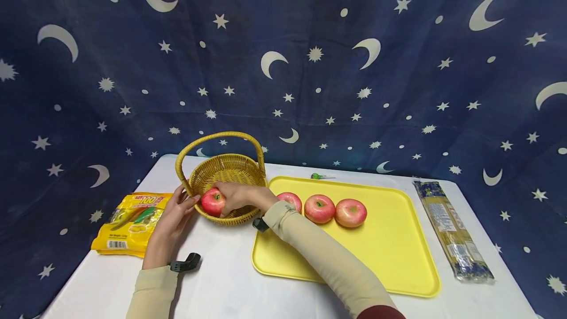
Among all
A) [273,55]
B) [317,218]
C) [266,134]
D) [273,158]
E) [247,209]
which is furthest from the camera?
[273,158]

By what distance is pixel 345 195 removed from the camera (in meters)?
0.61

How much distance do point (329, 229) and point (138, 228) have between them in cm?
46.3

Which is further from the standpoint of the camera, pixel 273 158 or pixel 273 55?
pixel 273 158

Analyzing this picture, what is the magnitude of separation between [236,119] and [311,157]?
278 mm

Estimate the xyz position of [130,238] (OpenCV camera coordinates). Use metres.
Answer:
(-0.334, 0.195, 0.458)

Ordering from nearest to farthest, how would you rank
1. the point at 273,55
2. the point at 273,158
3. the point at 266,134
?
1. the point at 273,55
2. the point at 266,134
3. the point at 273,158

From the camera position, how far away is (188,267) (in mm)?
444

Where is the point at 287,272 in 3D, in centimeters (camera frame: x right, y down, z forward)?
(1.3, 28.1, 46.5)

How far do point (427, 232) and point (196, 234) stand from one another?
60.7 cm

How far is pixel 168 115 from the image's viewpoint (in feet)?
2.00

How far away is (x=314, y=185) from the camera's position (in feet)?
2.03

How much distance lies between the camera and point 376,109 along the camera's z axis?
0.56m

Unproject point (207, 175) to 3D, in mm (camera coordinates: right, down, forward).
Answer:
(-233, 55, 644)

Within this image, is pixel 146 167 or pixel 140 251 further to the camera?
pixel 146 167

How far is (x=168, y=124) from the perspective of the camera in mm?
633

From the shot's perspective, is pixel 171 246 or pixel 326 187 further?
pixel 326 187

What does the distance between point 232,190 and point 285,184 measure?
197 mm

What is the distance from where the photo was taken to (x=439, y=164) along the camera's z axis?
677mm

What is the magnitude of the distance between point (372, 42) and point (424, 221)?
524 millimetres

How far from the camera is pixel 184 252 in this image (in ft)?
1.64

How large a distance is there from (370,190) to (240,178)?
15.98 inches

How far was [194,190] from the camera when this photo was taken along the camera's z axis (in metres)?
0.57
